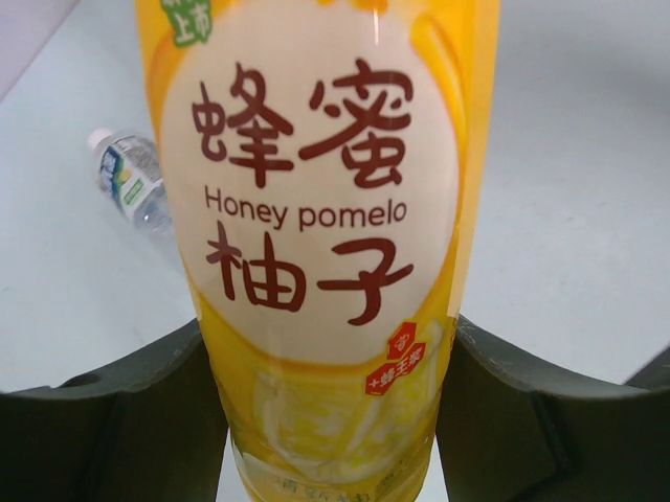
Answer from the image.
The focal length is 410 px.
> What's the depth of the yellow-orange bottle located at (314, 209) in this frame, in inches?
About 2.5 in
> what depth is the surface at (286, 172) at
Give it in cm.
About 6.1 cm
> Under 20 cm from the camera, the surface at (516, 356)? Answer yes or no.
Yes
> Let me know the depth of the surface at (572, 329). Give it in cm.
About 30.7 cm
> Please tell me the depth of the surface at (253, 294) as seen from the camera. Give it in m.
About 0.073 m
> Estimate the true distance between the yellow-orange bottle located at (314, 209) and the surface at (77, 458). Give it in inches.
About 1.9 in
